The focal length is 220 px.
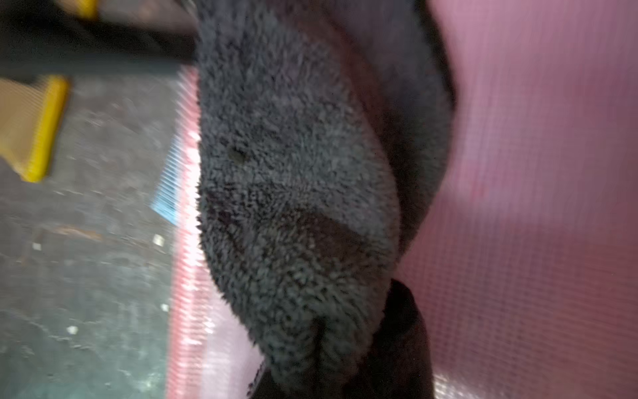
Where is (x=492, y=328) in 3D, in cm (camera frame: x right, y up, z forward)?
(7.5, -5.1, 9.4)

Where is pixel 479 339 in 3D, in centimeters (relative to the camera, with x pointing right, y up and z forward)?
(7.0, -5.7, 9.6)

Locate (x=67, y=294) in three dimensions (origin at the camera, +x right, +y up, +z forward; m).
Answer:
(-0.206, -0.075, 0.185)

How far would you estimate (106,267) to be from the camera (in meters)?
0.17

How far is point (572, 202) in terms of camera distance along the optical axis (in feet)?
0.27

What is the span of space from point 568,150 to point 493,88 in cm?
3.4

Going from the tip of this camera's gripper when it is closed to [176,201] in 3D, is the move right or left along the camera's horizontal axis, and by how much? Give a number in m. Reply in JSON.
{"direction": "left", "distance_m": 0.095}

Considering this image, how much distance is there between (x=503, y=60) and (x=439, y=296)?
0.309 feet

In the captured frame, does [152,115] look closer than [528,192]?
No

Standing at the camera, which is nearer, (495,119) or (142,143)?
(495,119)

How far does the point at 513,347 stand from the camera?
94 mm

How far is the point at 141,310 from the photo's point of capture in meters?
0.16

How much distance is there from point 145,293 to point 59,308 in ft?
0.34

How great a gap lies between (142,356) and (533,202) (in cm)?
24.3

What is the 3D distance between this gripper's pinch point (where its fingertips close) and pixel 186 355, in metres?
0.11

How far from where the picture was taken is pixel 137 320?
0.16 meters

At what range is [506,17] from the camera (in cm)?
8.8

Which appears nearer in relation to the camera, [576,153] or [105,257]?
[576,153]

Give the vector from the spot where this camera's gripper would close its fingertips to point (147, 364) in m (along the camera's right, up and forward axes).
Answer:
(-0.118, -0.059, 0.061)

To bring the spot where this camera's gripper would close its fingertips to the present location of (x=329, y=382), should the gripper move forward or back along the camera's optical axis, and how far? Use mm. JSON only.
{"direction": "back", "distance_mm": 37}

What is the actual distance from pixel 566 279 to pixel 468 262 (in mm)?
35

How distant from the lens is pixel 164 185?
6.14 inches

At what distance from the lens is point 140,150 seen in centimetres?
16.5

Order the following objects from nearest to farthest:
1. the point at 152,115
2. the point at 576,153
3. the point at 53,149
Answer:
the point at 576,153 < the point at 152,115 < the point at 53,149

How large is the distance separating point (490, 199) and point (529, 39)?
0.06 m

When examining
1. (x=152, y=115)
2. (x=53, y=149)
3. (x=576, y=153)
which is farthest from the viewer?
(x=53, y=149)

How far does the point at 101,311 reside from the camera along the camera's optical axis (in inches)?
6.79
